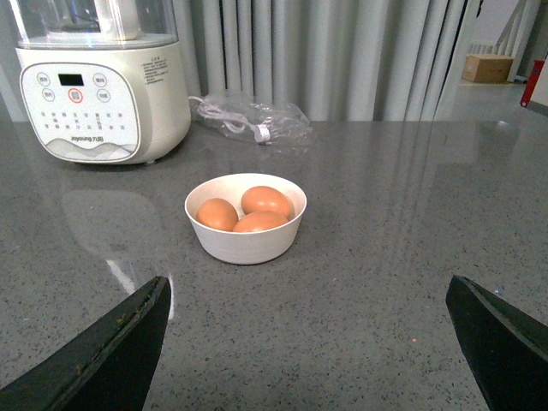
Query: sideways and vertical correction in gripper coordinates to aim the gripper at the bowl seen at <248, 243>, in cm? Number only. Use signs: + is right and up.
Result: [-3.1, -10.3]
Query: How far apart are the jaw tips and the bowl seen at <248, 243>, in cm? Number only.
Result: 19.7
